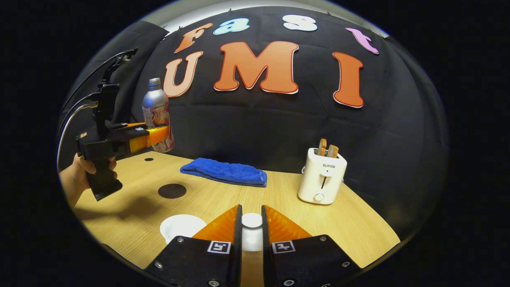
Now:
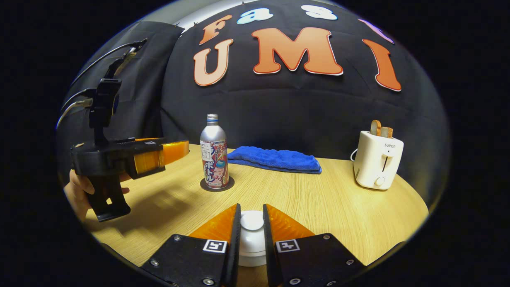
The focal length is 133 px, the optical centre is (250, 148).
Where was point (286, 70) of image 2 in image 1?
[243, 88]
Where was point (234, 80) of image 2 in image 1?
[197, 94]
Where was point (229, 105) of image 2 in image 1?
[189, 118]
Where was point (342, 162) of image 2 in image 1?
[292, 177]
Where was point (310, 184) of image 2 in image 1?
[252, 196]
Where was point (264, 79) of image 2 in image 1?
[223, 95]
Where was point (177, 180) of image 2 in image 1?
[138, 187]
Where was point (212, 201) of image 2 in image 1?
[164, 207]
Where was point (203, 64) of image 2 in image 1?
[172, 75]
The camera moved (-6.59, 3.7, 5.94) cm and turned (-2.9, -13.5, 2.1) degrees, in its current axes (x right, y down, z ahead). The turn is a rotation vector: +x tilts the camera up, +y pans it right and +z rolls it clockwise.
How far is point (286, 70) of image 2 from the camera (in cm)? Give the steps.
In image 1: (243, 88)
Lens distortion: too large to triangulate
Estimated depth: about 43.6 cm
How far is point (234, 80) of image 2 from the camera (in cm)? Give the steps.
In image 1: (197, 94)
Lens distortion: too large to triangulate
Estimated depth: about 54.1 cm
